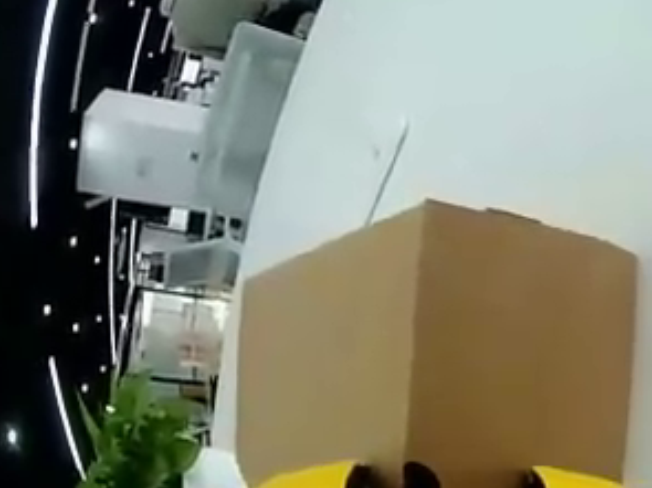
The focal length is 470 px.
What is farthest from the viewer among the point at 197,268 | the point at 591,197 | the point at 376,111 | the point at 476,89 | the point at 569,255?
the point at 197,268

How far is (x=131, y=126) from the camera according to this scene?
500.1 cm

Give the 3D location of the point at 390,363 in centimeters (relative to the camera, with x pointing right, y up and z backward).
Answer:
(1.6, -3.0, -11.5)

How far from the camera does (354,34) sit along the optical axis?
0.551m

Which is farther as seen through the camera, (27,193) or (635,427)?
(27,193)

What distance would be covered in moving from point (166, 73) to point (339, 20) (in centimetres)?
609.6

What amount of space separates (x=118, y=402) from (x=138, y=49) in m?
6.110

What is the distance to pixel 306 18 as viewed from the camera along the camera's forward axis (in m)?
2.478

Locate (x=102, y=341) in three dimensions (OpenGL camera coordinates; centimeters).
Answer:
(-318.3, -129.0, -590.5)

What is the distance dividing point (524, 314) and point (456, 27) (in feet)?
0.866

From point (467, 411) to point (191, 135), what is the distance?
5.396m

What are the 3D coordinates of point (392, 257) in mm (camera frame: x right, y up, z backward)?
(18, -4, -124)

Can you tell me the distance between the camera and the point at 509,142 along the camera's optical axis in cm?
23.0

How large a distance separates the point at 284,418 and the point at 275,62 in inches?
34.46

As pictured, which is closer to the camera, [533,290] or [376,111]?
[533,290]

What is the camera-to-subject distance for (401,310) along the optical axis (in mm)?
114

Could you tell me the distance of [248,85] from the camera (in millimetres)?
974

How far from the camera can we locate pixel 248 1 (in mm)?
2366

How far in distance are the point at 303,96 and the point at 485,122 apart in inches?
22.45

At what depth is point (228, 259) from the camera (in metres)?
2.768

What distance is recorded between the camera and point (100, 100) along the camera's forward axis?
16.894 feet

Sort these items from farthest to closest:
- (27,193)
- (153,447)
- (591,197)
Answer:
(27,193)
(153,447)
(591,197)

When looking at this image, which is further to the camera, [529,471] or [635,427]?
[635,427]
